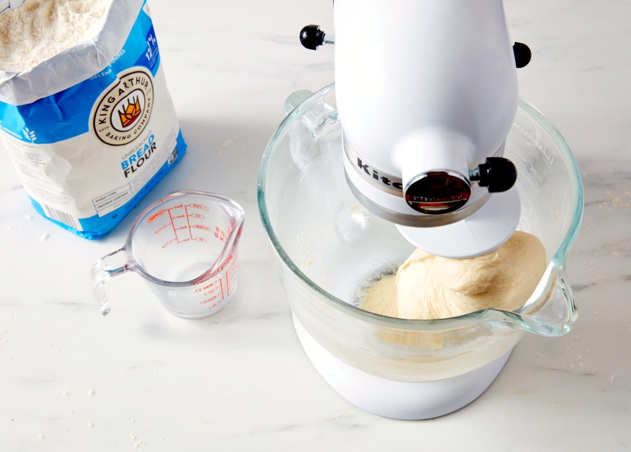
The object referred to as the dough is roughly 0.140 m long.
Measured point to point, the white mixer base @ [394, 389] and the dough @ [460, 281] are 0.105 m apart.
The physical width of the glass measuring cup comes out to 0.138 m.
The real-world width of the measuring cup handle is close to 0.033 m.
